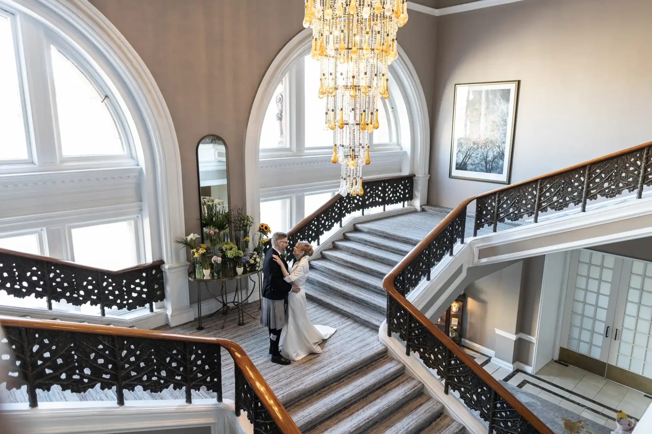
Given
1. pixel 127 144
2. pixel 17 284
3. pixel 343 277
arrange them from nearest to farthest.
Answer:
pixel 17 284 → pixel 127 144 → pixel 343 277

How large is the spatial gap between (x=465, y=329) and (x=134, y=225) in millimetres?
8979

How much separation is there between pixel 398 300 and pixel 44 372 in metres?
4.11

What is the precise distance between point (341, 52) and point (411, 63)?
5454mm

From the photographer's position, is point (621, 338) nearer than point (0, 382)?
No

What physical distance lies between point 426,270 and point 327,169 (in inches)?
139

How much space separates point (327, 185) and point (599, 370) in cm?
771

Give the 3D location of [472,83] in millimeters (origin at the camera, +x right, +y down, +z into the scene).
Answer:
(3318, -3025, 9891)

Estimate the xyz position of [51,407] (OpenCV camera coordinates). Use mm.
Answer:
(-2458, 1708, 3896)

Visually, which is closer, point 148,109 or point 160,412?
point 160,412

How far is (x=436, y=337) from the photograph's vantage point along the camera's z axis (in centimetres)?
568

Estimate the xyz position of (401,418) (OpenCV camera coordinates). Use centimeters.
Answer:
(97, 261, 563)

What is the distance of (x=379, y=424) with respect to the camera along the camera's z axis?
18.2ft

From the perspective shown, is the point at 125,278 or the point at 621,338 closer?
the point at 125,278

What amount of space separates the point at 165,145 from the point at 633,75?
798 cm

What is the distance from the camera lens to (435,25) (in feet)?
34.1

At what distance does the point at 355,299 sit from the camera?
7582mm

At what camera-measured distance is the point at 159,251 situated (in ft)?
22.2

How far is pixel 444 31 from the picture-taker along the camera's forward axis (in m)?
10.3

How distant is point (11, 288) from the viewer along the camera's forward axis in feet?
17.9

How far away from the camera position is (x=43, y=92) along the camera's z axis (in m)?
5.84

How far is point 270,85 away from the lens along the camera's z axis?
7453mm

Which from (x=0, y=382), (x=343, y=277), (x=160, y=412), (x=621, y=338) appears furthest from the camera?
(x=621, y=338)
